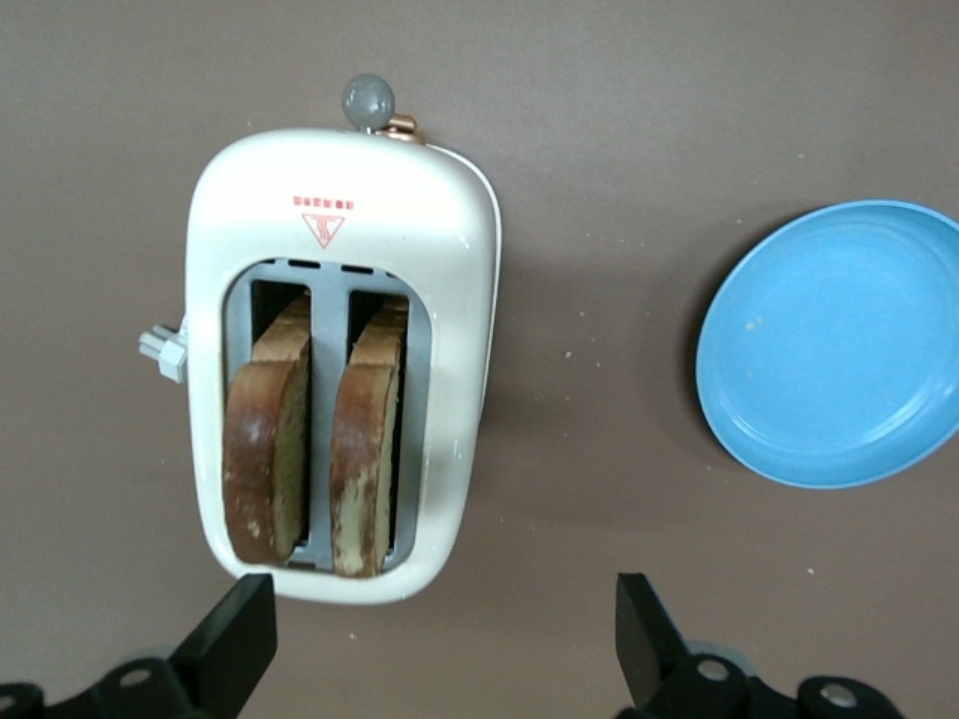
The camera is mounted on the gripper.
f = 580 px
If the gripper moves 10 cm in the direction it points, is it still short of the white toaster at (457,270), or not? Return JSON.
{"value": false}
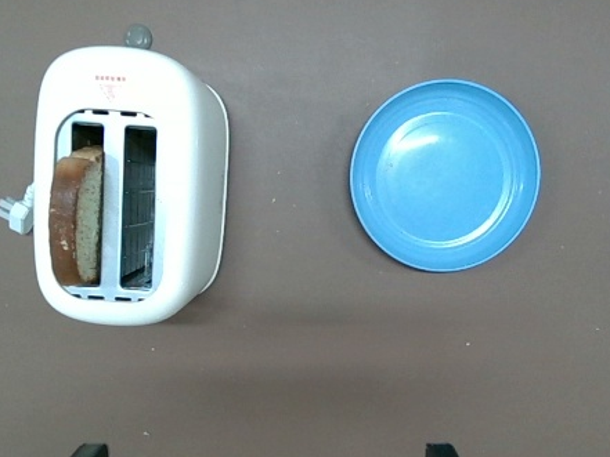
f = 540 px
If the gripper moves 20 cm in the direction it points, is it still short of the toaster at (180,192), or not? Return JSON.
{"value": true}
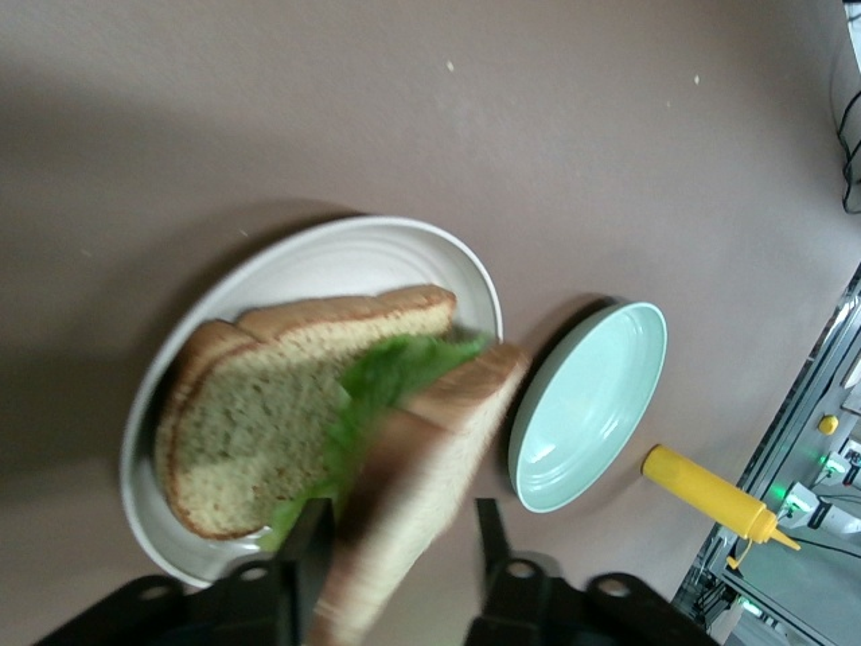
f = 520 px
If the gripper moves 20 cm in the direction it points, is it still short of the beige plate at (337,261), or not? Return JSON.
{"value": false}
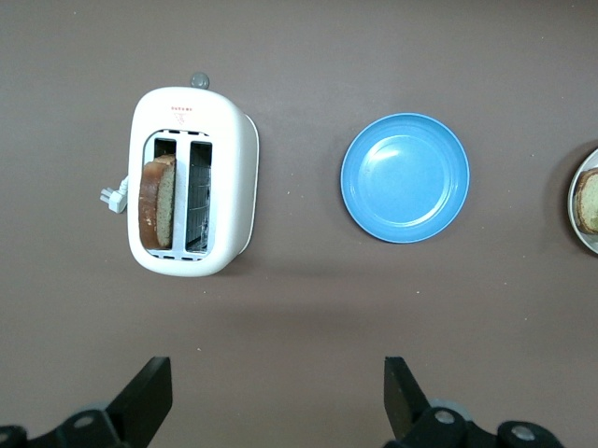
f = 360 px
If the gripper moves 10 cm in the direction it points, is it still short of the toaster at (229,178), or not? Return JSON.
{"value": true}
